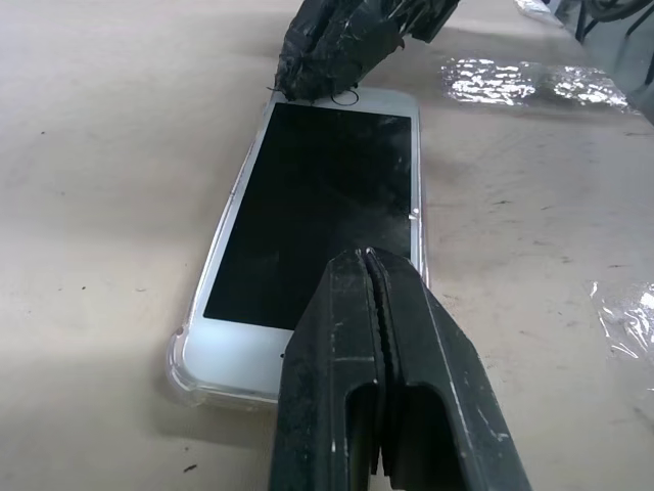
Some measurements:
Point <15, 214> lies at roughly 4.8 inches from the camera.
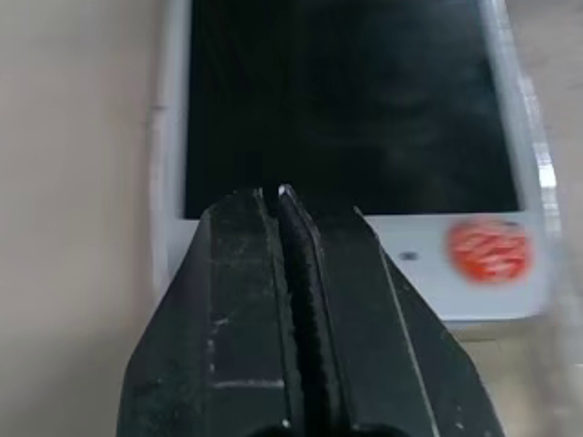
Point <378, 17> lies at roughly 4.9 inches from the camera.
